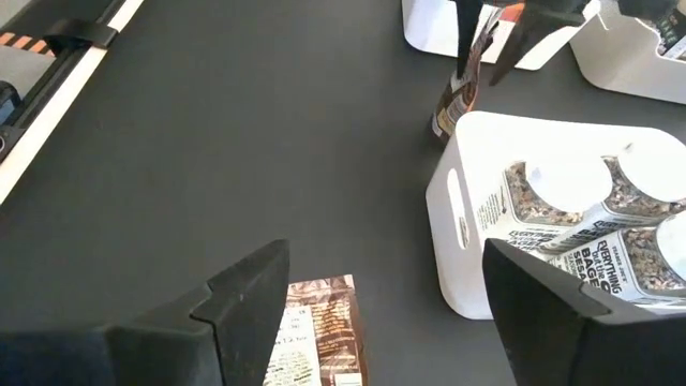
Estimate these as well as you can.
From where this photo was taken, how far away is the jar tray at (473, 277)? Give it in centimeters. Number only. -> 21.2
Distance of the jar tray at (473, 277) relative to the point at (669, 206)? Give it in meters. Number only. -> 0.132
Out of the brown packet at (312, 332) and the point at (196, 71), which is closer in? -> brown packet at (312, 332)
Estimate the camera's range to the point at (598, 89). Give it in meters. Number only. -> 0.427
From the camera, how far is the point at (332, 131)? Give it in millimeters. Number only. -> 327
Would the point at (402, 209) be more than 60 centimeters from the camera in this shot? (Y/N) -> N
